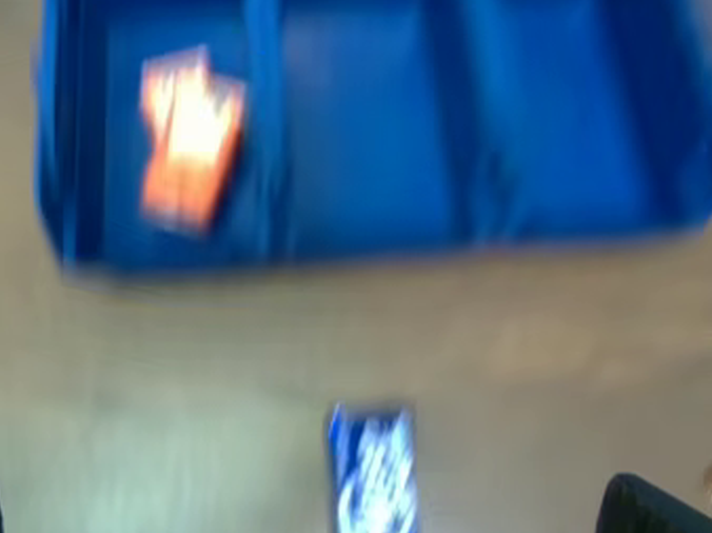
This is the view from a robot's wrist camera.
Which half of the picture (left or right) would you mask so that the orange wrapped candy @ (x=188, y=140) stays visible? right
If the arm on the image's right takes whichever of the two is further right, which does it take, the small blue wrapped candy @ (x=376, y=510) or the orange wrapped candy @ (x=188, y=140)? the small blue wrapped candy
